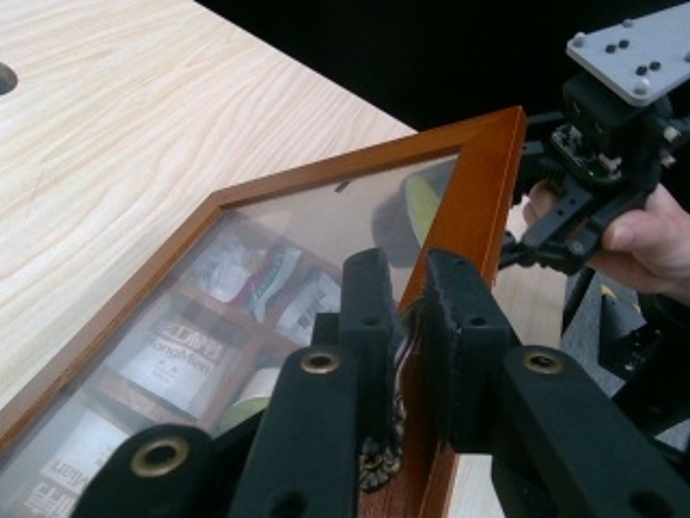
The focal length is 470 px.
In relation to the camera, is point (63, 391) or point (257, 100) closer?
point (63, 391)

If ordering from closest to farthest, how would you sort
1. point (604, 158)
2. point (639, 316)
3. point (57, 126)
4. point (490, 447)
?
point (490, 447), point (604, 158), point (57, 126), point (639, 316)

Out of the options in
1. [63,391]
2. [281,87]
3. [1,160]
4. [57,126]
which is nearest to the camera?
[63,391]

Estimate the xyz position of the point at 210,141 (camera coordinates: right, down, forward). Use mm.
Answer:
(-117, -103, 411)

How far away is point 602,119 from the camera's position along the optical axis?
0.750 ft

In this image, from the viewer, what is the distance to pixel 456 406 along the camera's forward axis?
0.081 m

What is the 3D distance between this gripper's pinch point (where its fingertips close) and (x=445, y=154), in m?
0.122

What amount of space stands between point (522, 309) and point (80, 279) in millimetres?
355

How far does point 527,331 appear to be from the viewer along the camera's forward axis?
0.408m

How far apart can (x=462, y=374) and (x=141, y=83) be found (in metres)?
0.439

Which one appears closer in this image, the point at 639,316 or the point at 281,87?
the point at 281,87

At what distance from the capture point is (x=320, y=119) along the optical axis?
486 mm

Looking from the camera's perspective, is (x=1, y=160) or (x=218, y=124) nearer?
(x=1, y=160)

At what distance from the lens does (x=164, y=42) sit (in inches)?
18.61

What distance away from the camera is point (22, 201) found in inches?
12.41

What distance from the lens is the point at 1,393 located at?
0.807 ft

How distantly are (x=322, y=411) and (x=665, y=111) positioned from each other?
24.5cm

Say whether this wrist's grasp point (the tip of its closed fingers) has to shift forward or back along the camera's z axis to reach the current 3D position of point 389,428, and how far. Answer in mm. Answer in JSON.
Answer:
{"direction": "back", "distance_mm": 29}

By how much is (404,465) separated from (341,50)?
0.686 m

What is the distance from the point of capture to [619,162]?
0.807 feet

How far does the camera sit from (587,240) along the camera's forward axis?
0.234 metres

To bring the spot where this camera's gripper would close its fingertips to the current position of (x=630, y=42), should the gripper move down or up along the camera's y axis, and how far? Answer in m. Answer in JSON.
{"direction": "up", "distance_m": 0.113}

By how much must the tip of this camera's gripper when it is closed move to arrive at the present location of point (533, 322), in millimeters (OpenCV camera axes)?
(157, 51, 305)

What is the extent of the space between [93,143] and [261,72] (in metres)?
0.205

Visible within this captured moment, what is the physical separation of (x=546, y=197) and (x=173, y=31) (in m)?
0.417

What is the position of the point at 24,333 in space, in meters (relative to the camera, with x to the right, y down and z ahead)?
(-0.181, 0.042, 0.267)

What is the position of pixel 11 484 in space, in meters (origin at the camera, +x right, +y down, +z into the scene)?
(-0.137, 0.093, 0.194)
